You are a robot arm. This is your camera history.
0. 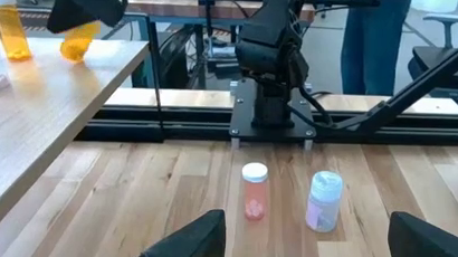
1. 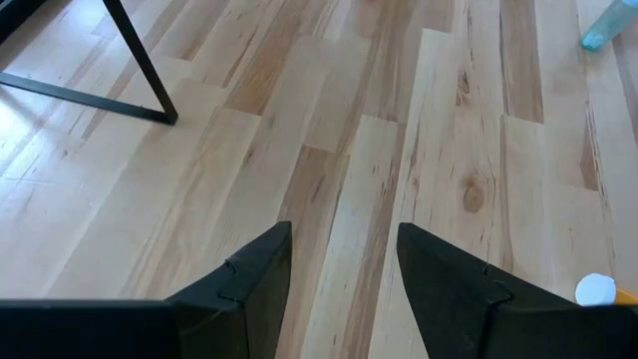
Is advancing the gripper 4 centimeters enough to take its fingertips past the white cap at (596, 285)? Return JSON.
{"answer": false}
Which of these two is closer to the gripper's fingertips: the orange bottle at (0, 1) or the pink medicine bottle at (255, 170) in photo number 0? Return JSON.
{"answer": "pink medicine bottle"}
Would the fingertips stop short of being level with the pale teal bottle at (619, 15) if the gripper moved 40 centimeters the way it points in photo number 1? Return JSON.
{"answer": false}
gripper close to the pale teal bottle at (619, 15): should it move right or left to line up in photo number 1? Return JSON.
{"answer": "right"}
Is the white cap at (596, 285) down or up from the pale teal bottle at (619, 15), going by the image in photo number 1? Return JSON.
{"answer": "down"}
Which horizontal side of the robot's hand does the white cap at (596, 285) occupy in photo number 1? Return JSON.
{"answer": "right"}
